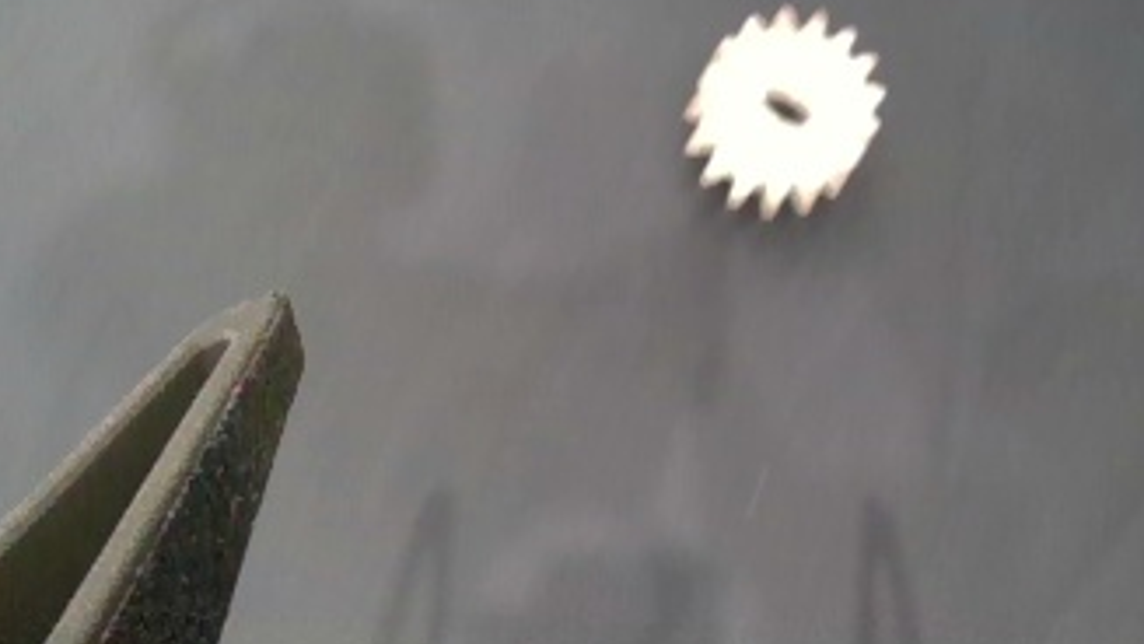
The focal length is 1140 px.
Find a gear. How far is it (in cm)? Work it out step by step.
Location: (788, 96)
Edge pixels: (728, 205), (830, 34)
Apparent span = sqrt((830 - 728)^2 + (205 - 34)^2) = 199 px
Physical span: about 4.7 cm
Depth = focal length * physical span / apparent span = 1140 * 4.7 / 199 = 26.9 cm
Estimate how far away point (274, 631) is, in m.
0.264
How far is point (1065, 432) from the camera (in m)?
0.285
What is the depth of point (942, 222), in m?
0.290
